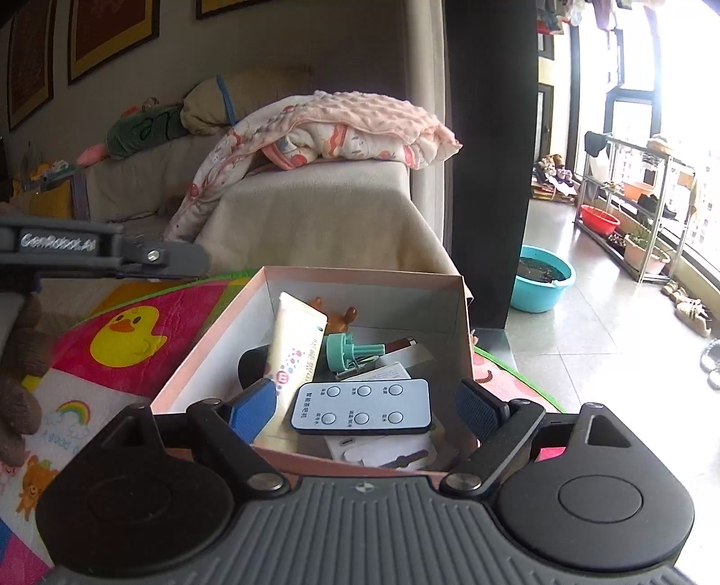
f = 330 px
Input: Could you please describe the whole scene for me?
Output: A black gripper reaches towards an open box of small items, which sits on a colourful mat with cartoon pictures. Behind it is a sofa or chair with covers and a patterned blanket piled on top. To the right, a bright tiled area holds a metal rack, shoes and a blue basin.
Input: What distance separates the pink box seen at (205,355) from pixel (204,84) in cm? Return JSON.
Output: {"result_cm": 105.3}
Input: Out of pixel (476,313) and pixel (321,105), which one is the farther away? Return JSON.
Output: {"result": "pixel (476,313)"}
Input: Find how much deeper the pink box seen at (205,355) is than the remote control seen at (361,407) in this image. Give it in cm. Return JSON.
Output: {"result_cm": 3.3}
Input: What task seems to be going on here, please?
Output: The gripper seems to be picking up an item from the box or placing one into it.
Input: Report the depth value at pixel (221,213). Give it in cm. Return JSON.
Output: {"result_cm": 40.2}
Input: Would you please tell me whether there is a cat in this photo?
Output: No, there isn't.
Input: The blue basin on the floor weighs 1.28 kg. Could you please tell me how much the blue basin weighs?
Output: The blue basin weighs 1.28 kg.
